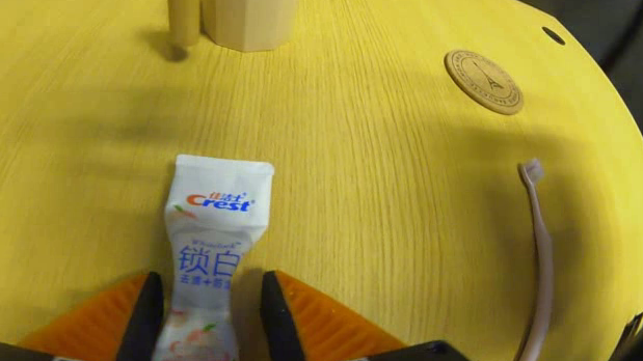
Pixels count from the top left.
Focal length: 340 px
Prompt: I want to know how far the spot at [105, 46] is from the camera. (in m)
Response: around 0.200 meters

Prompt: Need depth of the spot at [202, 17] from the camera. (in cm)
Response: around 21.5 centimeters

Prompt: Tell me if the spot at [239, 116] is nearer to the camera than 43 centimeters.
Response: yes

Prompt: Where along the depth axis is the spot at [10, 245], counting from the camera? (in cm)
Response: around 11.6 centimeters

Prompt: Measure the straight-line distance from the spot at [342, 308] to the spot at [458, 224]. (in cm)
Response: around 10.9 centimeters

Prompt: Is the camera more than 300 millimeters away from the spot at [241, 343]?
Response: no

